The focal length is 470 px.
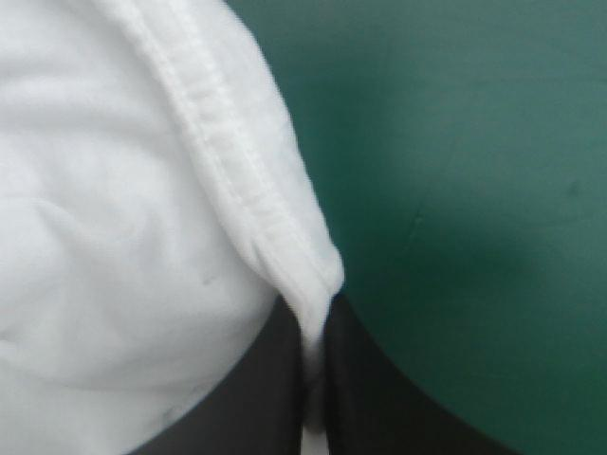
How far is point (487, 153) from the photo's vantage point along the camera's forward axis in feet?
0.35

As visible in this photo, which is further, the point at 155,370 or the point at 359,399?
the point at 155,370

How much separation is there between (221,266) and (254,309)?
13mm

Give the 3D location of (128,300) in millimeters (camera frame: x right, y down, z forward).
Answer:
(-44, 24, 119)

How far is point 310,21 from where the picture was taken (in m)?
0.10

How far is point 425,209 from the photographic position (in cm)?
11.2

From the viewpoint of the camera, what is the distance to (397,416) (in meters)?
0.07

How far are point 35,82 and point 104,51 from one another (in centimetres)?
1.8

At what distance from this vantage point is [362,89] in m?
0.10

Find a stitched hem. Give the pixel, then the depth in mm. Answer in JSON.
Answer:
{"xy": [228, 161], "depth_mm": 106}

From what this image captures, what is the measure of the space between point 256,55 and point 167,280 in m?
0.06

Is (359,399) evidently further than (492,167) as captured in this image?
No

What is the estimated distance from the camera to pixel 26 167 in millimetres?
114

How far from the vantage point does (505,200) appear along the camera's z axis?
110mm

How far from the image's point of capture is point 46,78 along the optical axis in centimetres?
10.8

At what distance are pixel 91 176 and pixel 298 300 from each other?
0.191 ft

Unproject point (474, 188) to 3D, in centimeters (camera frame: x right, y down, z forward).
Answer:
(4.0, -0.4, 11.0)
